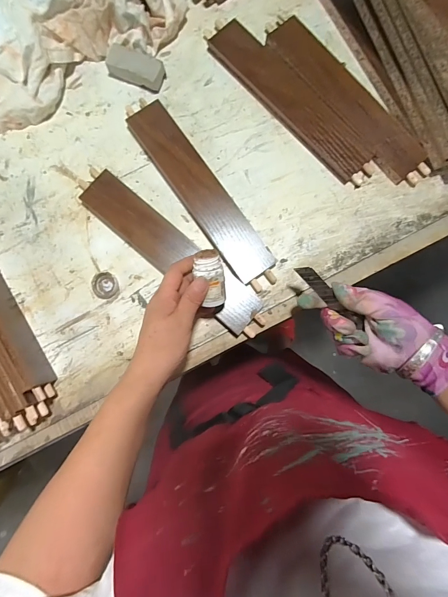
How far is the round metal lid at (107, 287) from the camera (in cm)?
39.7
